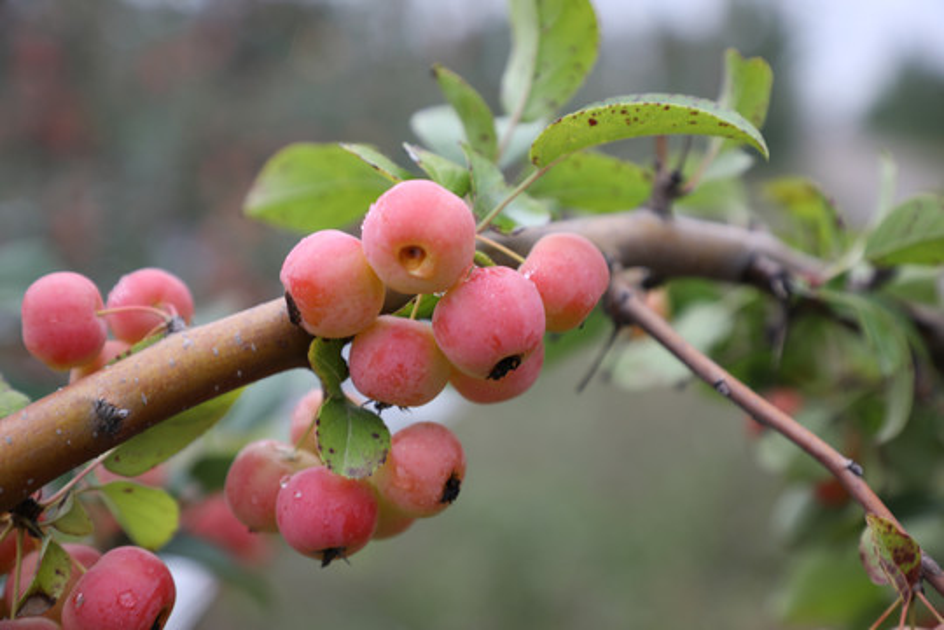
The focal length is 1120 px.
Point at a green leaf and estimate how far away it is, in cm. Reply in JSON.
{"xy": [642, 125], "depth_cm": 26.7}
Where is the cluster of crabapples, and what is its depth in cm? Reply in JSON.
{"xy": [408, 359], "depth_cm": 25.5}
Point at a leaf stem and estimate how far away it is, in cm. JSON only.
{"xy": [513, 196], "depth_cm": 28.5}
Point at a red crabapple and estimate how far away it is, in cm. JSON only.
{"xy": [420, 237], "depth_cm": 24.0}
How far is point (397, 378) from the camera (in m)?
0.255
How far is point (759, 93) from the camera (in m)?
0.331
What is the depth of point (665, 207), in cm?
35.6
